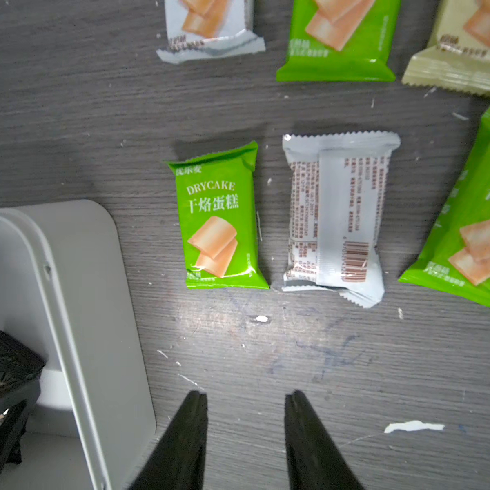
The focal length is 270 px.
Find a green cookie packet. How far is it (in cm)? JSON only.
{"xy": [342, 31], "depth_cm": 12.1}
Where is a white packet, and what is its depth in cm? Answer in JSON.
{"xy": [337, 164], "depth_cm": 13.3}
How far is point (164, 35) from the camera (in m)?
0.15
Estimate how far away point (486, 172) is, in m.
0.12
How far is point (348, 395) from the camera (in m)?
0.18
